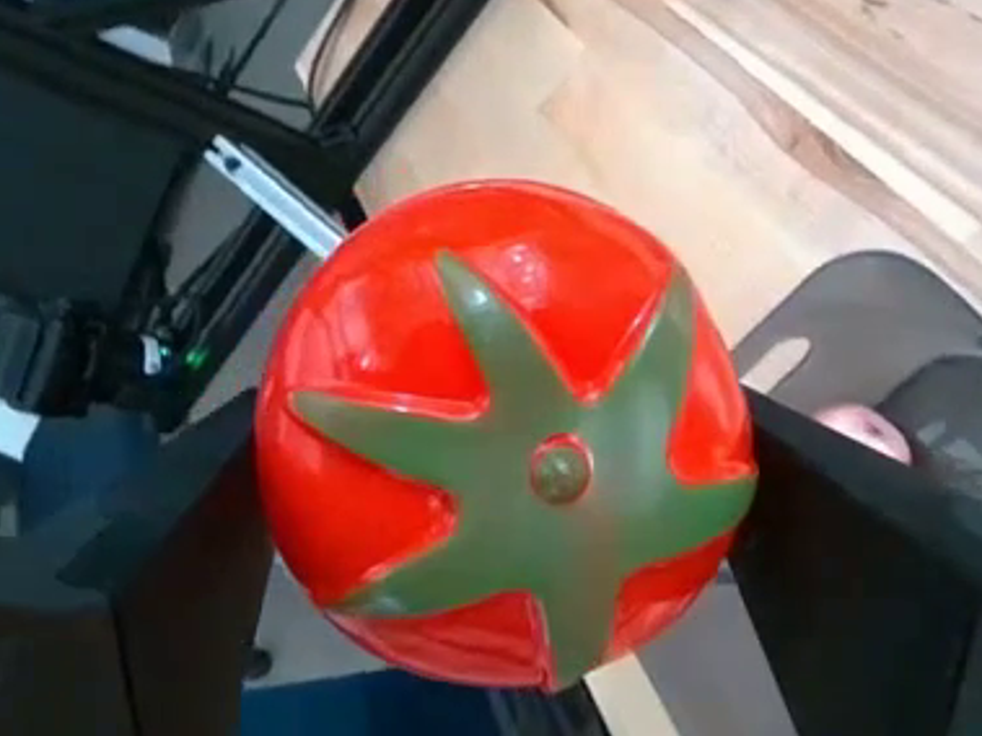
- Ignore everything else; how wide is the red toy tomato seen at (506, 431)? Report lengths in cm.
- I'd put it at 4.9 centimeters.
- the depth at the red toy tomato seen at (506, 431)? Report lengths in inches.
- The depth is 3.0 inches.
